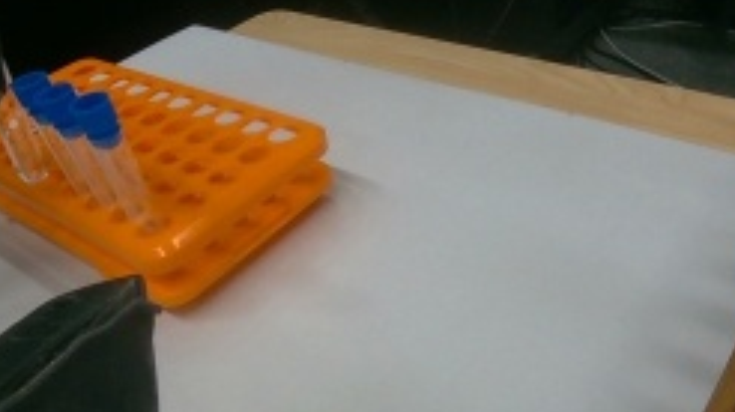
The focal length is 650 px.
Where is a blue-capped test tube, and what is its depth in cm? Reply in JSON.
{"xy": [94, 108], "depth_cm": 25.4}
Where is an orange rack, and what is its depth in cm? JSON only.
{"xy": [234, 168], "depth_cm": 33.4}
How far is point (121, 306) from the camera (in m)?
0.08
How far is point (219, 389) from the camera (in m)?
0.29
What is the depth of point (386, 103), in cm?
46.3
